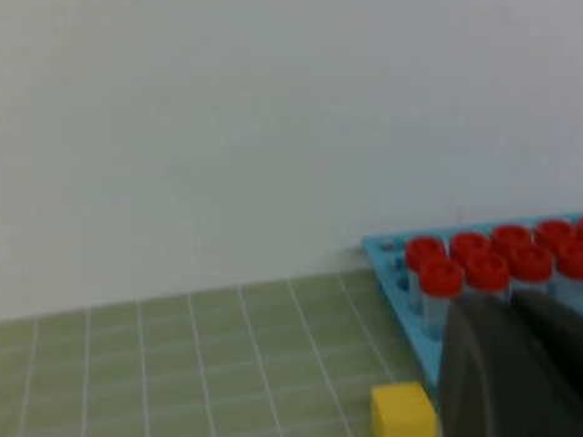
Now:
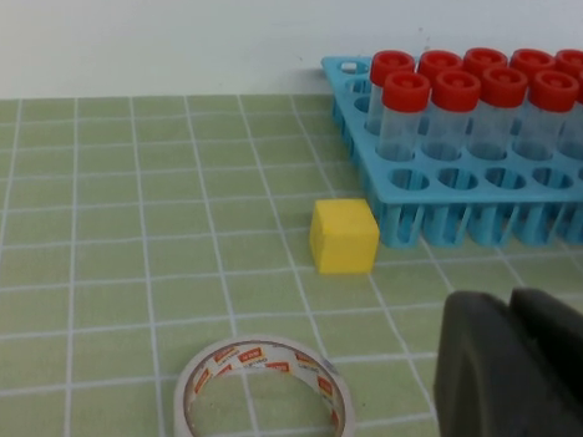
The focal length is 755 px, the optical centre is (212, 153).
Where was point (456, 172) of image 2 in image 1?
hidden
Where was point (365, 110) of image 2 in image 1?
[407, 290]
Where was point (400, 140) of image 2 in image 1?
[443, 320]
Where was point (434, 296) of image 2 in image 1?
out of view
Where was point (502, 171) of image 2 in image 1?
hidden
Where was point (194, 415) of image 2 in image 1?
out of view
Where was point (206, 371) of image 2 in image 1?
out of view
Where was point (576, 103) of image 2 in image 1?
out of view
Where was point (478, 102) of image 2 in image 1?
[510, 279]
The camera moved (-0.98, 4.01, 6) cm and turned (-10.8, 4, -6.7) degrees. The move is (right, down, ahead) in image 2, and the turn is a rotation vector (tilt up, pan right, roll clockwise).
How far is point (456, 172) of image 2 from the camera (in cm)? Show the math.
Same point in image 1: hidden, so can't triangulate
Depth ≈ 51.4 cm
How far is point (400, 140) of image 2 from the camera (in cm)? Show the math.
Same point in image 1: (443, 320)
Lens distortion: small
Without the rotation = (443, 320) rotated by (10.8, -4, 6.7) degrees = (369, 195)
Parallax in y = 195 − 140 = 55 px
Pixels from centre = 195 − 153 = 42 px
Depth = (focal length × move down − pixels from centre × move ahead) / parallax = (755 × 4.01 − 42 × 6) / 55 = (3027.55 − 252) / 55 = 2775.55 / 55 = 50.5 cm
